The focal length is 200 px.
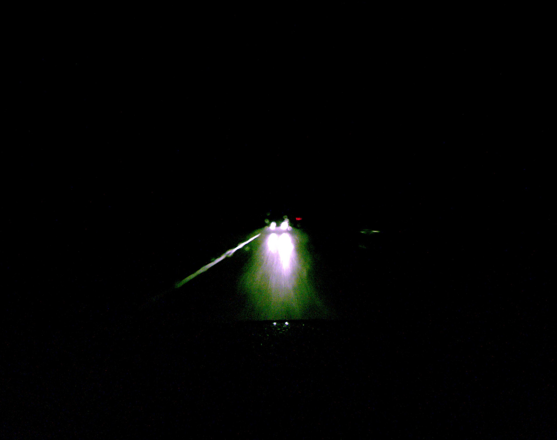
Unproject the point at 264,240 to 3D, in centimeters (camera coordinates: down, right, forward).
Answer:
(152, -123, 1580)

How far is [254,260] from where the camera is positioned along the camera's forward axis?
8264mm

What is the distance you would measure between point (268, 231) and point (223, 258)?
67.6ft

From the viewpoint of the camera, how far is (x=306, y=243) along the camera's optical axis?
13.3m

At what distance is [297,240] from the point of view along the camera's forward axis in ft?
49.7

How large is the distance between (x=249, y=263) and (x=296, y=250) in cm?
320

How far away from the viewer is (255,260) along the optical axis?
843cm

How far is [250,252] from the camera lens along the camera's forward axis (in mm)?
10622

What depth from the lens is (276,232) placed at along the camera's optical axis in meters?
25.6

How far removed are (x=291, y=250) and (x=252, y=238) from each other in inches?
304

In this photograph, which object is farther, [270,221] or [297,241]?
[270,221]

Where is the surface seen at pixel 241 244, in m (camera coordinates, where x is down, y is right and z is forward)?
(1.48, -2.56, 13.16)

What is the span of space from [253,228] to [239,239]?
15.7 m

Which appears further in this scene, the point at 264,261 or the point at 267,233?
the point at 267,233

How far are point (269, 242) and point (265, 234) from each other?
8261 millimetres

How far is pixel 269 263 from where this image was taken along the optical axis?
765 centimetres

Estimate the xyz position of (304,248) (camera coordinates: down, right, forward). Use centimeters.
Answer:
(147, 138, 1077)

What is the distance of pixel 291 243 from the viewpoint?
13.6 m

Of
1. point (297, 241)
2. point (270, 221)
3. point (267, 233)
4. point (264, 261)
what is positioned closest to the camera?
point (264, 261)

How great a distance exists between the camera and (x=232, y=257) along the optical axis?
9107 mm

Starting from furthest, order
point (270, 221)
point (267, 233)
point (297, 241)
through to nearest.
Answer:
point (270, 221) > point (267, 233) > point (297, 241)

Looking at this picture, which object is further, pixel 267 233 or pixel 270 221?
pixel 270 221

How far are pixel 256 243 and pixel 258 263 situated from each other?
657cm
